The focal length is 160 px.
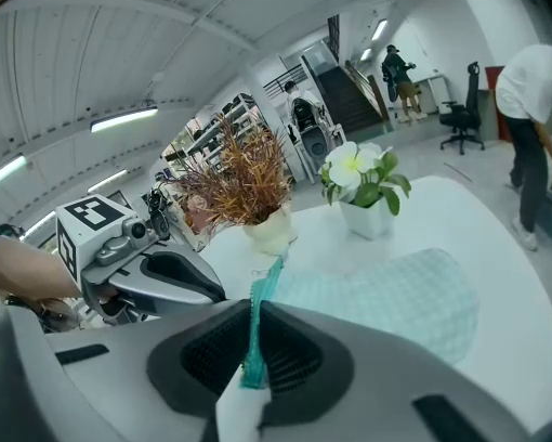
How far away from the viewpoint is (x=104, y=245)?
0.11 m

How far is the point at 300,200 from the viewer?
2.51 metres

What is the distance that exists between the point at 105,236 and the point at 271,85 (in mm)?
4930

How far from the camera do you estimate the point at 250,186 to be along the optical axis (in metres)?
0.25

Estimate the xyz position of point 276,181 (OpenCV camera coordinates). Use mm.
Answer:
(1, -64, 262)

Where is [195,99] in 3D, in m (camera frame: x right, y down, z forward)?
(-1.783, -2.845, 2.992)

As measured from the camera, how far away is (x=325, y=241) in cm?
30.1

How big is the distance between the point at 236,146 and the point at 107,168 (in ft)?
17.48

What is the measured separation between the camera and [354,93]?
12.055ft

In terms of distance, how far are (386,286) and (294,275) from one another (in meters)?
0.13

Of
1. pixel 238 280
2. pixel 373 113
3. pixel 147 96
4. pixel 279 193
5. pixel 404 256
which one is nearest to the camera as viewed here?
pixel 404 256

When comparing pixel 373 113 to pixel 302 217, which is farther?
pixel 373 113

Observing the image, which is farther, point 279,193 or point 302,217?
point 302,217

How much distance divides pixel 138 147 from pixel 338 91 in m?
5.75

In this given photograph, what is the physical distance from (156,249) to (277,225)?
0.20 meters

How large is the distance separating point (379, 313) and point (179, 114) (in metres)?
4.68

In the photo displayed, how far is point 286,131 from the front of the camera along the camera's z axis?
117.95 inches

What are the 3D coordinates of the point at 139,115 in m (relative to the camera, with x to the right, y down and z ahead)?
(-2.104, -1.703, 1.792)

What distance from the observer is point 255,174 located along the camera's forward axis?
0.813 ft

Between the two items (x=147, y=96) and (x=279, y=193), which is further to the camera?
(x=147, y=96)

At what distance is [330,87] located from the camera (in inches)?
148.62

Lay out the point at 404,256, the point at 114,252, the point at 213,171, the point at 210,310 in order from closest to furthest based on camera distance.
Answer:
the point at 210,310 < the point at 114,252 < the point at 404,256 < the point at 213,171

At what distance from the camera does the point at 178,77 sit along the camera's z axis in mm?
1979
